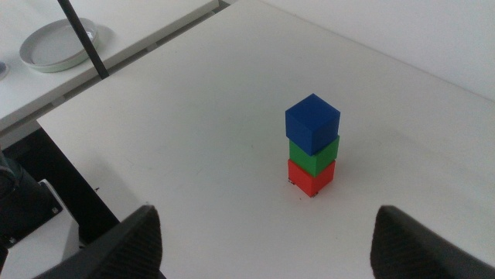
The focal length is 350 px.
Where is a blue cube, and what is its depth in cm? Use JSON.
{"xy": [312, 117], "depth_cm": 43.0}
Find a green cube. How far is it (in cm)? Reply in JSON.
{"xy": [313, 163], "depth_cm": 46.7}
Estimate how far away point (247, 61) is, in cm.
74.5
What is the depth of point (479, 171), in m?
0.530
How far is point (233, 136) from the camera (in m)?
0.622
